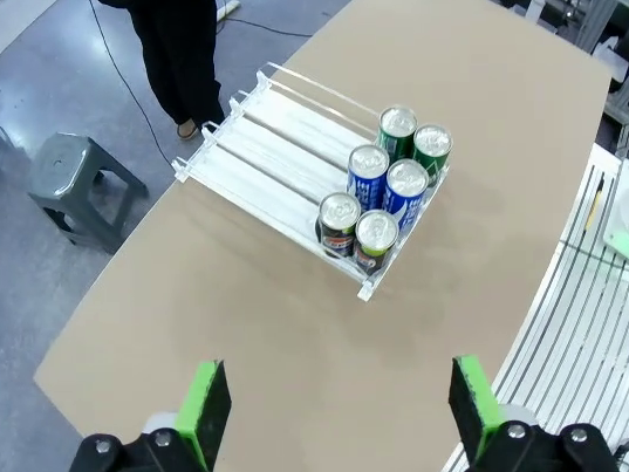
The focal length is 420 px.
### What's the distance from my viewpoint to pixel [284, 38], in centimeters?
Somewhere near 203.0 cm.

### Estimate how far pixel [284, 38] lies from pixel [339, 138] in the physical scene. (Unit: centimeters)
Estimated: 160.3 cm.

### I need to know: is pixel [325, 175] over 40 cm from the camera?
yes

